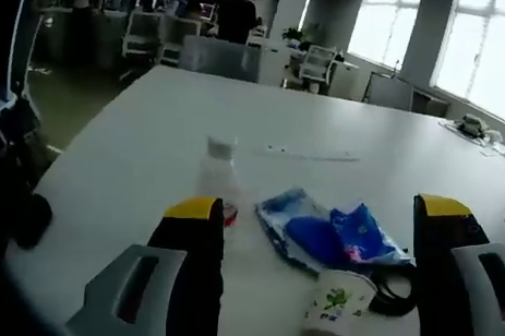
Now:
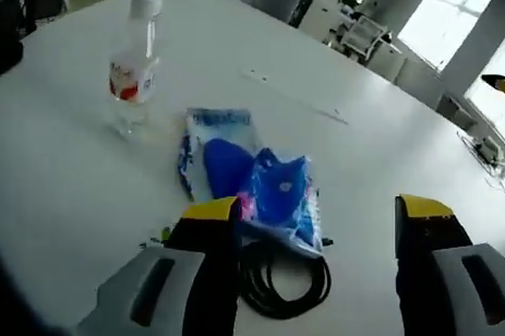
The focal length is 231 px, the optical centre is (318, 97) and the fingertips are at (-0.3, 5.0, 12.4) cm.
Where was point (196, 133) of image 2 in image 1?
[275, 222]
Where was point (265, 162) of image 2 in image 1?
[337, 219]
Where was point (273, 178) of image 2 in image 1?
[350, 227]
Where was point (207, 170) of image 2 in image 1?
[301, 245]
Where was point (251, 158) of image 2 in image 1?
[328, 222]
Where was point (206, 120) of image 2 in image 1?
[275, 208]
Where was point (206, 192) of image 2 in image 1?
[316, 262]
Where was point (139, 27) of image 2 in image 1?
[224, 164]
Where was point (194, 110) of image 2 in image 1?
[261, 204]
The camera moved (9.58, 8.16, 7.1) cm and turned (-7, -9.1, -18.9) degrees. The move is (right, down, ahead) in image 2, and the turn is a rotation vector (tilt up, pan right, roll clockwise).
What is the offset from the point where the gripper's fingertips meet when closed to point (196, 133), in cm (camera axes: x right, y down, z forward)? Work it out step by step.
Match in image 1: (275, 222)
Lens distortion: large, but it mostly cancels out here
Without the rotation = (275, 222) rotated by (7, 9.1, 18.9) degrees = (282, 172)
Disparity in x = 282 - 196 = 86 px
Pixels from centre = 282 - 318 = -36 px
Depth = (focal length × move right - pixels from centre × move ahead) / disparity = (231 × 9.58 - (-36) × 7.1) / 86 = (2212.98 - (-255.6)) / 86 = 2468.58 / 86 = 28.7 cm
Right of the camera ≈ -17.0 cm
Down from the camera ≈ 5.0 cm
Offset = (right, down, depth) - fingertips = (-17.0, 5.0, 28.7) - (-0.3, 5.0, 12.4) = (-16.7, 0.0, 16.3) cm
Would closing now pinch that exact spot? no
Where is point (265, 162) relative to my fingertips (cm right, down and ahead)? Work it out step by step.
Match in image 1: (337, 219)
Lens distortion: large, but it mostly cancels out here
Without the rotation = (337, 219) rotated by (7, 9.1, 18.9) degrees = (337, 192)
Disparity in x = 337 - 265 = 72 px
Pixels from centre = 337 - 318 = 19 px
Depth = (focal length × move right - pixels from centre × move ahead) / disparity = (231 × 9.58 - 19 × 7.1) / 72 = (2212.98 - 134.9) / 72 = 2078.08 / 72 = 28.9 cm
Right of the camera ≈ -7.0 cm
Down from the camera ≈ 8.4 cm
Offset = (right, down, depth) - fingertips = (-7.0, 8.4, 28.9) - (-0.3, 5.0, 12.4) = (-6.7, 3.4, 16.5) cm
Would closing now pinch that exact spot? no
